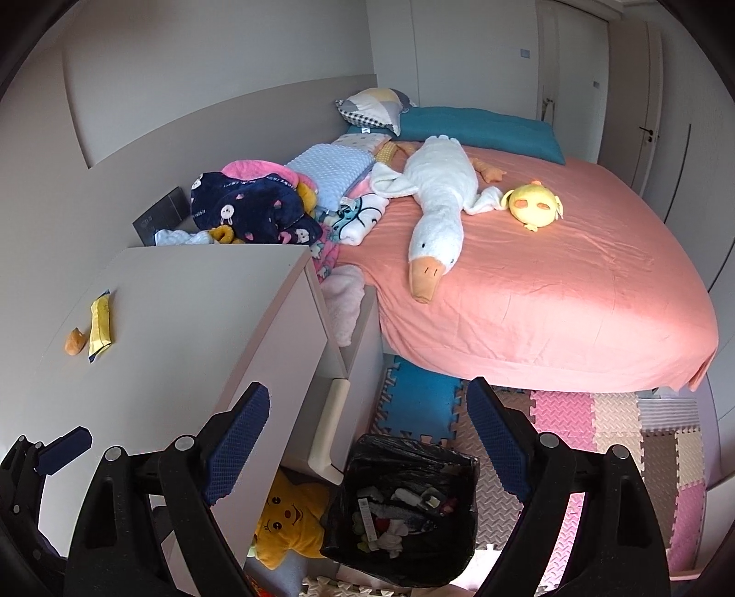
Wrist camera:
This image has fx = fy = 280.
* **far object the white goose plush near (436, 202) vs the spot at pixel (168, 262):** white goose plush near (436, 202)
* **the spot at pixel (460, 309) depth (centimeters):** 70.8
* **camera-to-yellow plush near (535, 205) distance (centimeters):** 76.3
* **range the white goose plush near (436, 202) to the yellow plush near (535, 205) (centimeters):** 35.4
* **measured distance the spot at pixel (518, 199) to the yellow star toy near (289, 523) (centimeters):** 123.8
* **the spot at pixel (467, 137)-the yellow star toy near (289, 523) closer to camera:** yellow star toy near (289, 523)
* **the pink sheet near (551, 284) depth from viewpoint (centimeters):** 64.3
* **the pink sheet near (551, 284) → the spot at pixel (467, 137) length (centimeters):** 121.2
